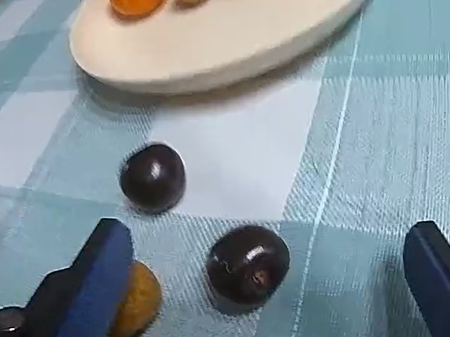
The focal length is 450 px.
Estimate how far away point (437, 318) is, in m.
0.090
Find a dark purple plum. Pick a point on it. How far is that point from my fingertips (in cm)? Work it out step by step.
Where the fingertips would meet: at (270, 242), depth ≈ 12.9 cm
Dark purple plum: at (249, 268), depth ≈ 12.9 cm
Forward = object depth - fingertip depth = 12.9 - 12.9 = 0.0 cm
Right of the fingertips ≈ -0.6 cm
Down from the fingertips ≈ 0.8 cm
Distance = sqrt(forward^2 + right^2 + down^2) = sqrt(0.0^2 + (-0.6)^2 + 0.8^2) = 1.0 cm
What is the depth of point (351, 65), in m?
0.201
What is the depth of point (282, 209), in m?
0.161
